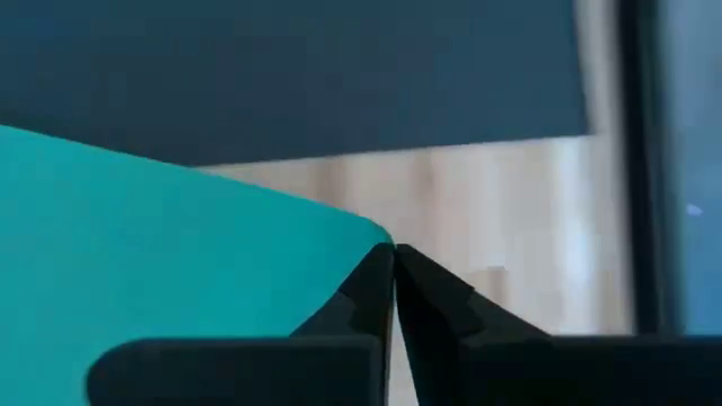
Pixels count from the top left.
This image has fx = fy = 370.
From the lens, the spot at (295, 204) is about 15.5 centimeters away.
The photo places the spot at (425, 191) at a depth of 19.7 centimeters.
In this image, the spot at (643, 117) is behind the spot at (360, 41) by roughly 4.7 centimeters.
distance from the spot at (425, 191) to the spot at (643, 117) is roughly 15.9 centimeters
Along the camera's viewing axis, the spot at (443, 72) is 20.1 centimeters out.
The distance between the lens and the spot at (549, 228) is 22.4 centimeters.
